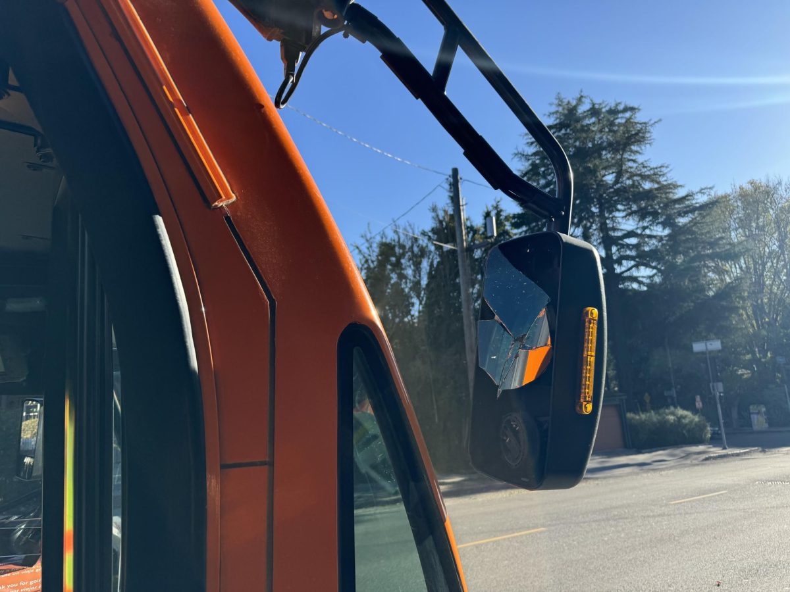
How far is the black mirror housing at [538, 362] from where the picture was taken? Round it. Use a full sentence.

Along the camera's viewing axis, the black mirror housing at [538, 362] is 5 ft out.

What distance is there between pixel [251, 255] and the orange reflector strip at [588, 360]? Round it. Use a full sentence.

Between pixel [251, 255] and the orange reflector strip at [588, 360], the distance is 2 ft.

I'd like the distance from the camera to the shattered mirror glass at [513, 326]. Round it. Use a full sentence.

In this image, the depth of the shattered mirror glass at [513, 326] is roughly 5 ft.

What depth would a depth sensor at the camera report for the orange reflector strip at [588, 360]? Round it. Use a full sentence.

The photo places the orange reflector strip at [588, 360] at a depth of 5 ft.

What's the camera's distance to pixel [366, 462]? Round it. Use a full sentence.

The distance between the camera and pixel [366, 462] comes out to 5 ft.

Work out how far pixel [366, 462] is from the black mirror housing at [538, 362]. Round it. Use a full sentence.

The distance of pixel [366, 462] from the black mirror housing at [538, 362] is about 1 ft.

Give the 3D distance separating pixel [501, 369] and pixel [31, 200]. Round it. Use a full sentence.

In the real scene, pixel [501, 369] and pixel [31, 200] are separated by 3 ft, point to point.

